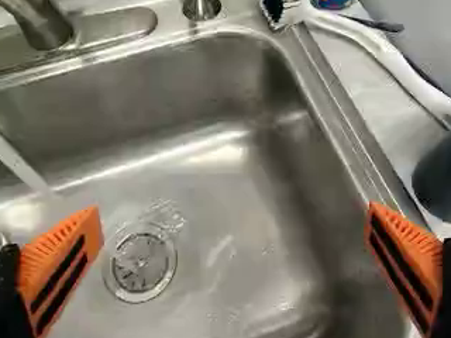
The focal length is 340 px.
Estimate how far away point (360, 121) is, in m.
0.372
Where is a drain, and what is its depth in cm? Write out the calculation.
Position in the image: (140, 271)
Edges: (106, 267), (175, 267)
Size in the image = 175 - 106 = 69 px
Physical size ≈ 10.5 cm
Distance from the camera = focal length × physical size / size in the image = 340 × 10.5 / 69 = 51.7 cm
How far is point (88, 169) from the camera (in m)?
0.546
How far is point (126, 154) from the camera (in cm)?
55.3
